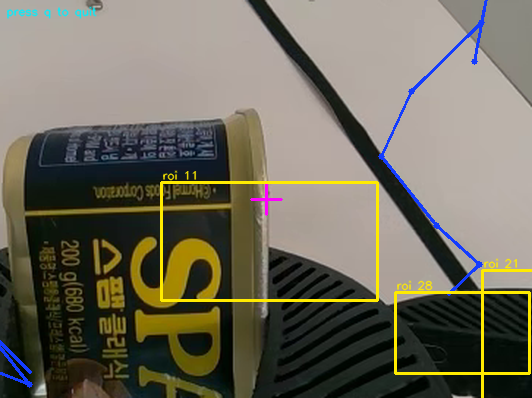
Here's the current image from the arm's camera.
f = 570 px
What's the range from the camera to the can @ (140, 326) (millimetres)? 106 millimetres
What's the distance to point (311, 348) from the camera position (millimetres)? 98 millimetres
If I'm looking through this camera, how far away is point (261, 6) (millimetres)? 581 millimetres
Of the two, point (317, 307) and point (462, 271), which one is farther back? point (462, 271)
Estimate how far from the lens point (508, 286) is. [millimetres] 500 millimetres
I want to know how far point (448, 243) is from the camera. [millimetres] 499 millimetres
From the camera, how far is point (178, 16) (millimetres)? 515 millimetres
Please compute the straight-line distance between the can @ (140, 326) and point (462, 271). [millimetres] 422 millimetres
